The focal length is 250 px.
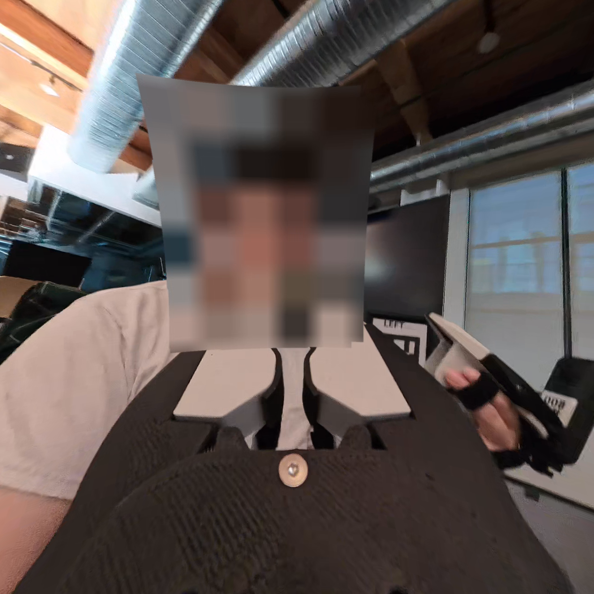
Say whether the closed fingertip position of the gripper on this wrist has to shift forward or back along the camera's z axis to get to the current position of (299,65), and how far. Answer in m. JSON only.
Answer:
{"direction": "forward", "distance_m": 1.557}

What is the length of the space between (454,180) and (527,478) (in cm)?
292.4

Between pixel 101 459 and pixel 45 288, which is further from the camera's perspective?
pixel 45 288

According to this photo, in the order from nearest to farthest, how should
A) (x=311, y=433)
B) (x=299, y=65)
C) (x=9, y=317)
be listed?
(x=311, y=433), (x=9, y=317), (x=299, y=65)

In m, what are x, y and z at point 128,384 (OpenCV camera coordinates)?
(-0.170, 0.088, 0.251)

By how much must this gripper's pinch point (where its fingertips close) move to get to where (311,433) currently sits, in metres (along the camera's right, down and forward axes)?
(0.025, 0.233, 0.247)

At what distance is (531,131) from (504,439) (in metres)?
2.687

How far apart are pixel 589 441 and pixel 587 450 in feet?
0.223

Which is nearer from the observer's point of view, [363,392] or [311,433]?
[363,392]

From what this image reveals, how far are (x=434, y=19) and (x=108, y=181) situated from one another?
4.227m

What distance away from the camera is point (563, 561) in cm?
31.4

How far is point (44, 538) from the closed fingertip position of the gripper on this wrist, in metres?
0.253

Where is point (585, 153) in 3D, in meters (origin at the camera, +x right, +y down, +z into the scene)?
(2.489, -1.236, 2.153)

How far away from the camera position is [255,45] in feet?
7.473

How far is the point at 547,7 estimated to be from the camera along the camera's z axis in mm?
1745

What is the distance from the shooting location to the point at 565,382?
0.893 ft

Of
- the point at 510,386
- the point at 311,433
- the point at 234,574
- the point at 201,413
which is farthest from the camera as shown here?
the point at 311,433

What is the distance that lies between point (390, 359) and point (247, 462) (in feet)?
0.167

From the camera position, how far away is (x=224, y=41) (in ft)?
7.186

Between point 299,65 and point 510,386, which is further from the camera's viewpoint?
point 299,65

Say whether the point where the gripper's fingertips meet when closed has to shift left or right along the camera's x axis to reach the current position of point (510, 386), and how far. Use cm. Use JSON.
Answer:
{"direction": "right", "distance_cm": 20.7}

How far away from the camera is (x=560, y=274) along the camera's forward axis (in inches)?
85.58

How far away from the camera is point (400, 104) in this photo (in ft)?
7.491

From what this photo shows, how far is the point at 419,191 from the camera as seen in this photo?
110.07 inches

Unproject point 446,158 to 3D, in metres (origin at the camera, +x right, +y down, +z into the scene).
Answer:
(1.372, -1.269, 2.285)

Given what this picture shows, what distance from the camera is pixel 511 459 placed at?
250 mm

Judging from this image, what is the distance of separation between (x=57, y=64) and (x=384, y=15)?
9.729ft
